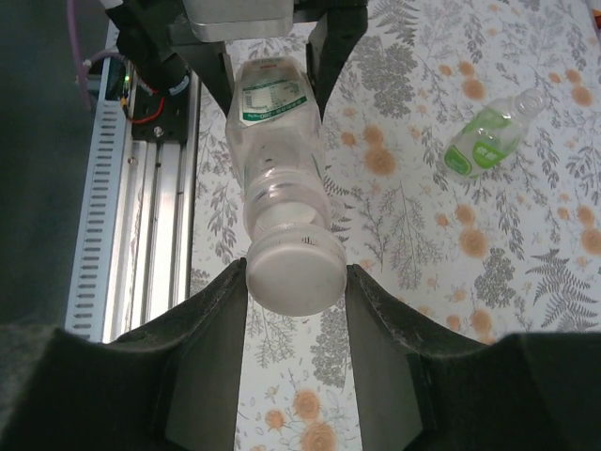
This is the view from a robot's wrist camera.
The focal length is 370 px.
To widen the gap between the whitish bottle cap near 293,271 and the squat green-tinted bottle near 488,141, which way in the picture should the whitish bottle cap near 293,271 be slid, right or left?
Answer:
Left.
If a visual-servo error is the whitish bottle cap near 293,271's pixel position minus the squat green-tinted bottle near 488,141's, does the x part of that error point left or right?
Answer:
Left.
If someone wrongly assumed the whitish bottle cap near 293,271 and the squat green-tinted bottle near 488,141 were equally far from the camera, would they underestimate or overestimate how big the whitish bottle cap near 293,271 is compared with the squat green-tinted bottle near 488,141?
Answer:
Overestimate.
